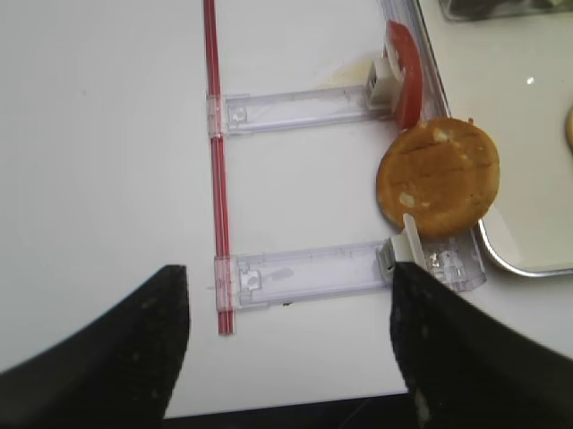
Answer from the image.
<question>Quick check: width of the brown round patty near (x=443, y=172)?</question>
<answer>About 8.5 cm</answer>
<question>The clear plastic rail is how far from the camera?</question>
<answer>About 31.9 cm</answer>
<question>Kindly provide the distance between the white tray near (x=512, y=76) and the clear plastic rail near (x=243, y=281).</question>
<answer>About 28.3 cm</answer>
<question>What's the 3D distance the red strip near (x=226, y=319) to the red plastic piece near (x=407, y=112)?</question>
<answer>About 19.8 cm</answer>
